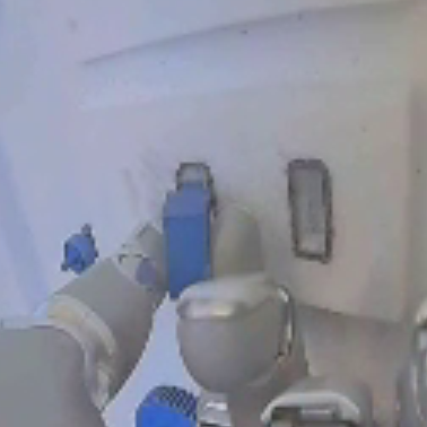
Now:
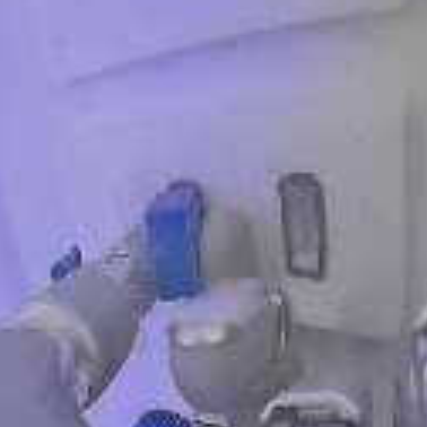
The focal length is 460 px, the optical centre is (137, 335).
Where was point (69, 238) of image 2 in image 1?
[80, 216]
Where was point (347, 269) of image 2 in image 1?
[353, 254]
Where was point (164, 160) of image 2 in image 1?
[174, 142]
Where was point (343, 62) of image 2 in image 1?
[352, 50]
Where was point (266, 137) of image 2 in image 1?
[274, 122]
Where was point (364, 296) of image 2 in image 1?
[369, 282]
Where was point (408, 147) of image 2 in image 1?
[414, 135]
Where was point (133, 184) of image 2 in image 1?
[143, 164]
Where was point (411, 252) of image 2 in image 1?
[416, 238]
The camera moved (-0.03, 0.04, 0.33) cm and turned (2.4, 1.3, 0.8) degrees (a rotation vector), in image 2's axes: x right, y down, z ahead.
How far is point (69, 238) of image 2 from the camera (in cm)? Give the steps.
Match in image 1: (80, 216)
Lens distortion: too large to triangulate
Depth ≈ 19.3 cm
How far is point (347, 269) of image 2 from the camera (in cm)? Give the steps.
Match in image 1: (353, 254)
Lens distortion: too large to triangulate
Depth ≈ 11.3 cm
